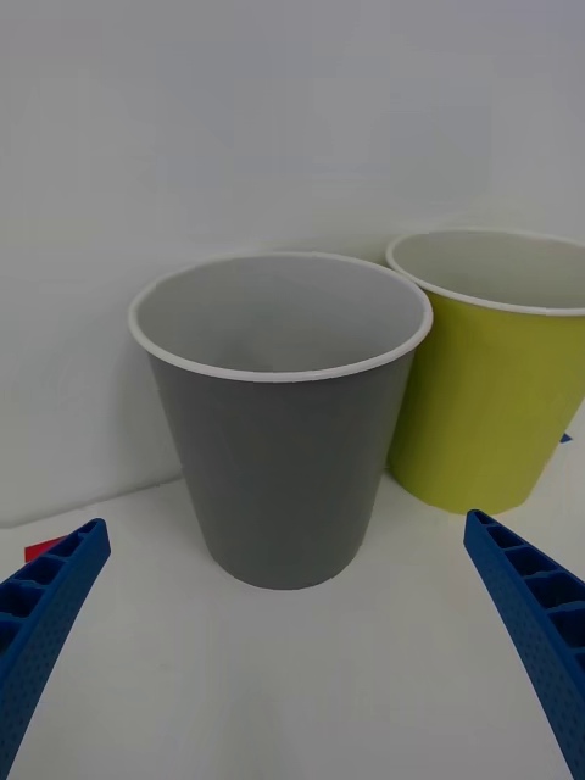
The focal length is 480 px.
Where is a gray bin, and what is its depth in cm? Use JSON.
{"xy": [287, 477], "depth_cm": 31.5}
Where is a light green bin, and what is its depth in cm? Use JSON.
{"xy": [486, 401], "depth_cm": 38.3}
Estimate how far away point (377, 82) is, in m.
0.385
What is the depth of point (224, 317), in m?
0.423
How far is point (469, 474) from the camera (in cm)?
43.7
